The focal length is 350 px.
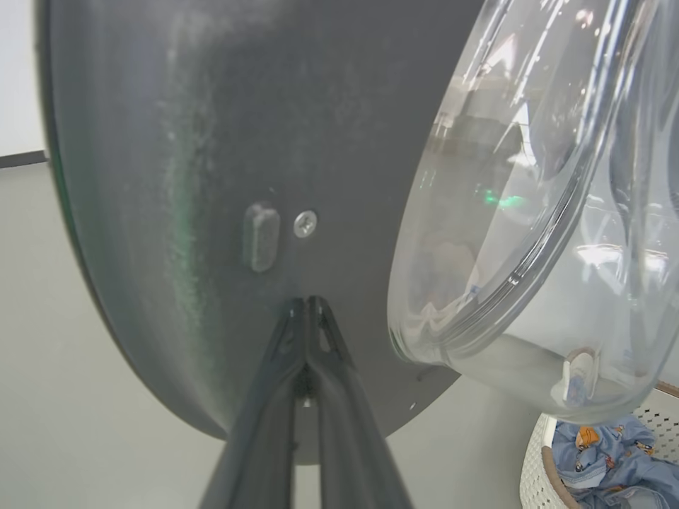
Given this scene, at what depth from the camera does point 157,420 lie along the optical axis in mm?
512

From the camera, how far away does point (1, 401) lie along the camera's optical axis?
510 millimetres

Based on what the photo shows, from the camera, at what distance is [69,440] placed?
48.0cm

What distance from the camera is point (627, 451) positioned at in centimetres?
43.2

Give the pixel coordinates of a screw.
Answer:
[304, 225]

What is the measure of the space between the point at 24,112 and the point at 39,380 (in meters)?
1.000

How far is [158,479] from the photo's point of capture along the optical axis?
45.5 cm

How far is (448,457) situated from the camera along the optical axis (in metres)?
0.493

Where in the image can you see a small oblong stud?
(261, 237)

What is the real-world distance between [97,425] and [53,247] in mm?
513

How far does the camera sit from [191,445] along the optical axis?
48.8cm

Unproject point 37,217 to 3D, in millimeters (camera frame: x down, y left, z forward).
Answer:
(-99, 813, 874)

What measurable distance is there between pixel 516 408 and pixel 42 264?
98.9cm

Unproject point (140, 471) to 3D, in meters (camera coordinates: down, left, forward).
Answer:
(0.297, 0.270, 0.460)

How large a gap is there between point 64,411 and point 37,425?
38 millimetres

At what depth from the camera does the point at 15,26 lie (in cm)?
90.0
